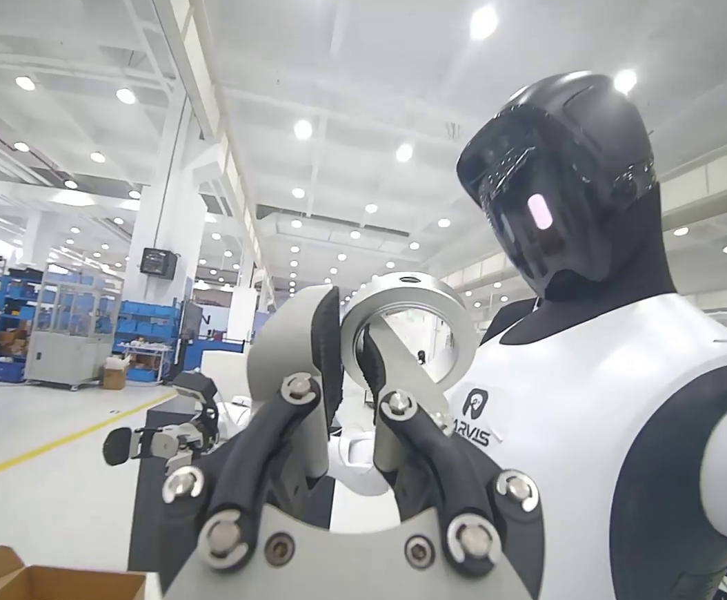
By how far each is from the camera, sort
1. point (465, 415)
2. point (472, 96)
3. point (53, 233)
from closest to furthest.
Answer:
point (465, 415), point (472, 96), point (53, 233)

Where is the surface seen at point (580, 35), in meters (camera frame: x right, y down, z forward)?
(2.988, -3.642, 4.530)

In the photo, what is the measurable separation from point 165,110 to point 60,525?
7121 millimetres

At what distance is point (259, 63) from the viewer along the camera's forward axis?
548.6 cm

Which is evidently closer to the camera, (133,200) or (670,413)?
(670,413)

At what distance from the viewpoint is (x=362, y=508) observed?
2.454 metres

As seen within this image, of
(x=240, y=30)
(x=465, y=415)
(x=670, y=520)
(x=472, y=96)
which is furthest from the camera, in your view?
(x=472, y=96)

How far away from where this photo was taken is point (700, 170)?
567.9 centimetres

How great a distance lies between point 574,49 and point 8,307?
990.9 cm

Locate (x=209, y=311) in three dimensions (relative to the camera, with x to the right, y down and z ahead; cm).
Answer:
(-404.1, 28.4, 843.9)

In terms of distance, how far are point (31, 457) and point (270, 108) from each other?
250.49 inches

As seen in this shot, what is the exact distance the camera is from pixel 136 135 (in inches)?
266.48

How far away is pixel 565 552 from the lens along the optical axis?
22.4 centimetres

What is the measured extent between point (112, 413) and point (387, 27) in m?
6.535

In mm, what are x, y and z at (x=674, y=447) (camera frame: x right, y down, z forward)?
(206, 96, 206)

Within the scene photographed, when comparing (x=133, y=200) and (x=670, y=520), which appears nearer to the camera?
(x=670, y=520)

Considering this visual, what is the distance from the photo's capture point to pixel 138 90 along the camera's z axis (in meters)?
5.903

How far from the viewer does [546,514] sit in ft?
0.778

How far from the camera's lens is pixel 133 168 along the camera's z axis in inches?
278.64

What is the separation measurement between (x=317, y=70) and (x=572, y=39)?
3786 mm

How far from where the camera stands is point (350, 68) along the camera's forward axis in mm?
5440

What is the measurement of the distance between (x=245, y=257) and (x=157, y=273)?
282.0 centimetres

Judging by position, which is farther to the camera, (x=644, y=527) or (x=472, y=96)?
(x=472, y=96)
